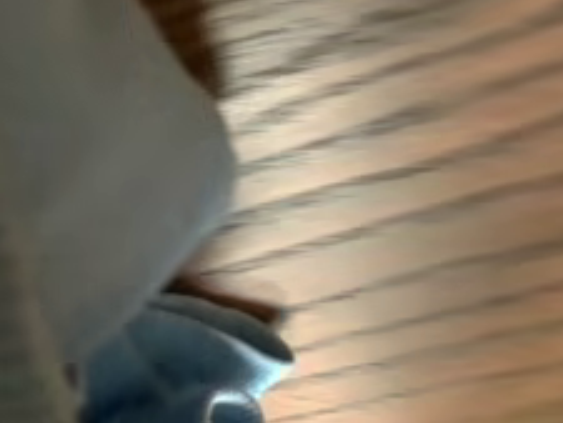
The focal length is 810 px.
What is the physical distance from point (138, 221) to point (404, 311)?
2.01 inches

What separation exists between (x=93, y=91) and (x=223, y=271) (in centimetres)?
4.4

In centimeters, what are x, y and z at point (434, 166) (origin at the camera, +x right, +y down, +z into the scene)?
(2.0, -0.6, 11.7)

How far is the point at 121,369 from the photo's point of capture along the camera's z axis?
12.1 cm

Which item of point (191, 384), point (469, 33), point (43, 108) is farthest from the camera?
point (191, 384)

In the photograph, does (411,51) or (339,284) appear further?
(339,284)

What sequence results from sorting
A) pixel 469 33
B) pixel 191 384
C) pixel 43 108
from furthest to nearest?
pixel 191 384
pixel 469 33
pixel 43 108

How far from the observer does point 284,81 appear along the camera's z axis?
0.107 metres

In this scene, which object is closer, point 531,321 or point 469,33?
point 469,33

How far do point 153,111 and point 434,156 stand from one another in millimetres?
39

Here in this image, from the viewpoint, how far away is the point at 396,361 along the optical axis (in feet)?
0.471

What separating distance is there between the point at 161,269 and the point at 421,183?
38mm

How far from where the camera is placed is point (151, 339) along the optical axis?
0.404 ft

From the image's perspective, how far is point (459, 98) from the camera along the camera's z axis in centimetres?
11.1

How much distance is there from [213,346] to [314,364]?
0.070 ft

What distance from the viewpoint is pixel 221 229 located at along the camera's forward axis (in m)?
0.121

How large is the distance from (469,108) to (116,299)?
0.171ft

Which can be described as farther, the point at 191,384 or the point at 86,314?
the point at 191,384

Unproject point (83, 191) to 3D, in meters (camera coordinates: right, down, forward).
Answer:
(-0.023, -0.002, 0.093)

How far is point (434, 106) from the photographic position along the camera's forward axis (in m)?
0.111

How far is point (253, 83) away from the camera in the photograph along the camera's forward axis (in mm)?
106

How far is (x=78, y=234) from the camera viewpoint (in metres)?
0.095

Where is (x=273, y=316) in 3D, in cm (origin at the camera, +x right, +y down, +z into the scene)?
(-0.2, 1.7, 13.5)
